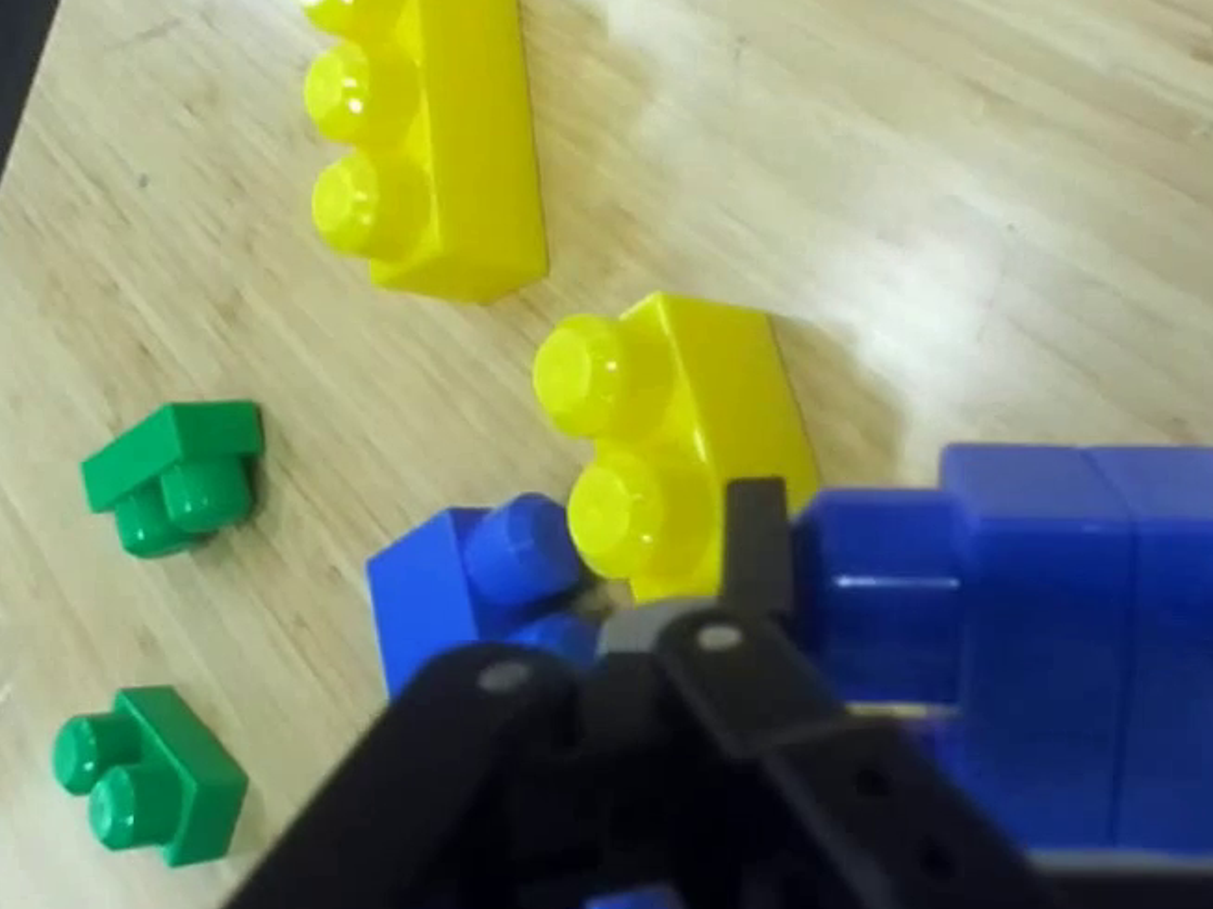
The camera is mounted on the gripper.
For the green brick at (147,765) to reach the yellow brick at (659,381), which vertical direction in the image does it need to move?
Up
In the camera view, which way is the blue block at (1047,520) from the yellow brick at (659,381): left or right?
Right
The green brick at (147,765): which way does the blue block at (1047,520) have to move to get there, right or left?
Left
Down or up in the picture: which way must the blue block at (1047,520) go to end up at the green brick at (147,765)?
Down
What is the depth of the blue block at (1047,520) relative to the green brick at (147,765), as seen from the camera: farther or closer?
Closer
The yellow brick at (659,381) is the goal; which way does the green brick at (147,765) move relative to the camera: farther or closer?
Closer
